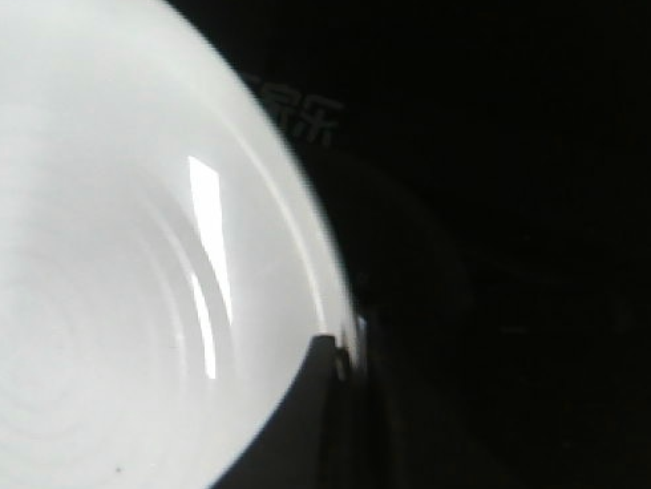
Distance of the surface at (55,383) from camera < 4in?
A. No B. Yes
A
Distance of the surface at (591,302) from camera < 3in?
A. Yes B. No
B
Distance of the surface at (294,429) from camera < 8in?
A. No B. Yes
B
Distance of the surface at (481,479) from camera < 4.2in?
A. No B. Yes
B
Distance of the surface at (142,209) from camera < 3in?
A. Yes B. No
B
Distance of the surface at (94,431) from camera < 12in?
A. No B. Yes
B
